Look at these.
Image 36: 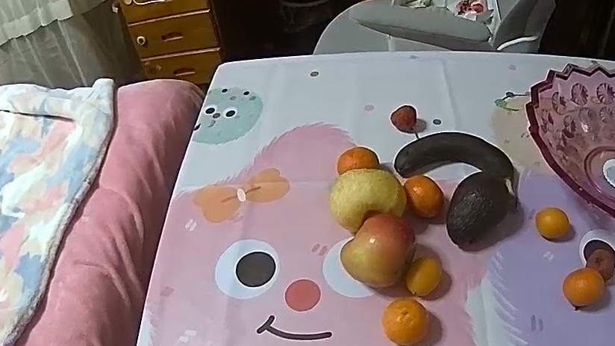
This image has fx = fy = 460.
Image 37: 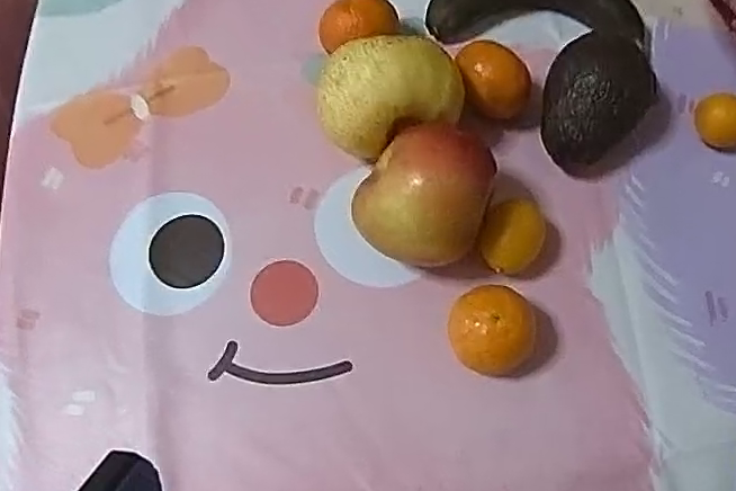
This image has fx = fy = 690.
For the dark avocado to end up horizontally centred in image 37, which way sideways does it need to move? left
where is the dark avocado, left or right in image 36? right
